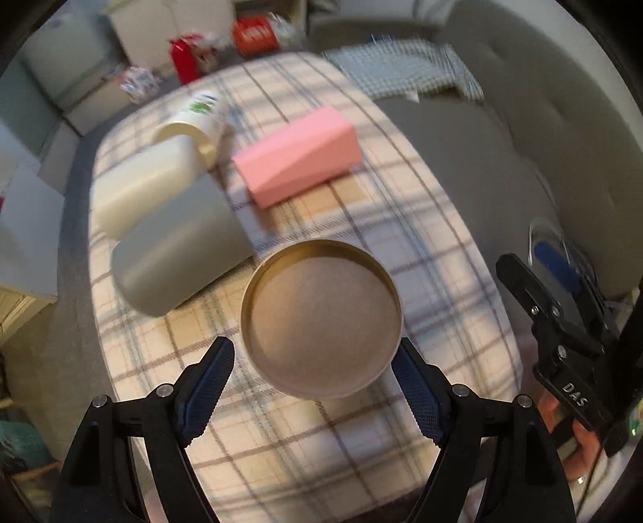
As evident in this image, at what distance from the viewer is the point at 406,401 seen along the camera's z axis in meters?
0.176

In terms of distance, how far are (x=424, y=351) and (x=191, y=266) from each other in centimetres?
19.1

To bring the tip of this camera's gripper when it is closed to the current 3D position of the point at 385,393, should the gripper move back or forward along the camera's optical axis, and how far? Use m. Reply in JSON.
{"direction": "forward", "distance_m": 0.048}

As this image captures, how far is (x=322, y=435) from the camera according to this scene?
0.555 ft

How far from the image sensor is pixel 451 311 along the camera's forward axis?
19.6 centimetres

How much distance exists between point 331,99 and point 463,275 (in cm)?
26.0

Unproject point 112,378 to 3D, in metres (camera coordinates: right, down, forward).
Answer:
(-0.198, 0.102, 0.169)

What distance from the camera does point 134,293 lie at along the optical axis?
0.136 metres

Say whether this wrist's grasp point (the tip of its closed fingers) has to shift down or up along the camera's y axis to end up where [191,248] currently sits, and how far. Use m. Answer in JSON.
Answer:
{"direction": "up", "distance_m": 0.051}

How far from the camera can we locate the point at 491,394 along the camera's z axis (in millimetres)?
175

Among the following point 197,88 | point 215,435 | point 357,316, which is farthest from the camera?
point 197,88

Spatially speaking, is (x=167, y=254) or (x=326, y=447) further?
(x=326, y=447)

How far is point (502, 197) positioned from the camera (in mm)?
474

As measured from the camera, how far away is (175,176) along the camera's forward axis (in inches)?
6.18

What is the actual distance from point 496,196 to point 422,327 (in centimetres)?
52.4

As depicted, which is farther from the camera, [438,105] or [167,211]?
[438,105]

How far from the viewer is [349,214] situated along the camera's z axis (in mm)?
216

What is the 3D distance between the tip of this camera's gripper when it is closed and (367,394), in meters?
0.089

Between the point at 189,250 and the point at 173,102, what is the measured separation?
0.303m

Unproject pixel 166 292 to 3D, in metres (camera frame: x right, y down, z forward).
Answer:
(-0.100, 0.012, 0.149)

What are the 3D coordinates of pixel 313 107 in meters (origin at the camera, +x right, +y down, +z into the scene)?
(0.001, -0.206, 0.252)

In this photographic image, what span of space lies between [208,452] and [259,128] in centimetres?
33.1

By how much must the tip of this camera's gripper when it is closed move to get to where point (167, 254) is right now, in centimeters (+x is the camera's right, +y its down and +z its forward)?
(-9.1, -4.8, 0.6)

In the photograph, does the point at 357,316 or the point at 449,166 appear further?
the point at 449,166

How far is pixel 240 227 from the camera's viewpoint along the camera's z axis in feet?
0.484

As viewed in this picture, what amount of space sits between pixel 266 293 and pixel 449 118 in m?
0.754

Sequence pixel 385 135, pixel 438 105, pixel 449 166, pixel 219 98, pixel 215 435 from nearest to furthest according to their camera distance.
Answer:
1. pixel 215 435
2. pixel 219 98
3. pixel 385 135
4. pixel 449 166
5. pixel 438 105
